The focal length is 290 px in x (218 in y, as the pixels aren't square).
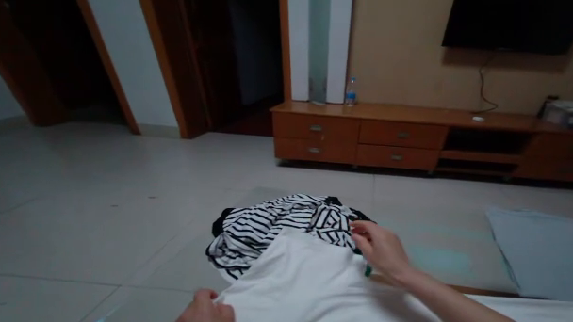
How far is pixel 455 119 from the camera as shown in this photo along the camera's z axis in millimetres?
1650

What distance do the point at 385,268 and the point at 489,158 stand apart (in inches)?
72.04

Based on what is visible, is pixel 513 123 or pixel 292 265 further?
pixel 513 123

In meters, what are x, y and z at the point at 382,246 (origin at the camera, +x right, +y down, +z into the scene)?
(0.136, 0.161, 0.384)

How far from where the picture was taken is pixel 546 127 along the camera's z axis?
1.57 metres

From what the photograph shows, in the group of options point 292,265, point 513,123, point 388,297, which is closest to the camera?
point 388,297

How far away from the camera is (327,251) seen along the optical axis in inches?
19.92

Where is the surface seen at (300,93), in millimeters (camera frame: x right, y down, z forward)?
(122, -602, 2152)

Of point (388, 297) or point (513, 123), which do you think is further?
point (513, 123)

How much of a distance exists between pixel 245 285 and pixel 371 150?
147.7cm

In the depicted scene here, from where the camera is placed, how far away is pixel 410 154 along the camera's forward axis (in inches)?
67.90

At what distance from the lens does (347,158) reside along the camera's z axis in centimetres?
188.4

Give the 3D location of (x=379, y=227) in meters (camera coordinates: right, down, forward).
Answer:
(0.138, 0.130, 0.409)

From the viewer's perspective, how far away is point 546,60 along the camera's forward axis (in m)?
1.62

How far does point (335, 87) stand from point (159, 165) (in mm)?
1372

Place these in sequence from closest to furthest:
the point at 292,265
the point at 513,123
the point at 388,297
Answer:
the point at 388,297
the point at 292,265
the point at 513,123

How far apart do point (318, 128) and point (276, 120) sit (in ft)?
0.86

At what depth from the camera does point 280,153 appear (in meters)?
2.08

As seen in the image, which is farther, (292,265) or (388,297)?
(292,265)

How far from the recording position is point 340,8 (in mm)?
1823

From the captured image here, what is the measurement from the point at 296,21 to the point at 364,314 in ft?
6.74

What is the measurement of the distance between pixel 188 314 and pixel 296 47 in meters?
2.02

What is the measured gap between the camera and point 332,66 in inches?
79.31
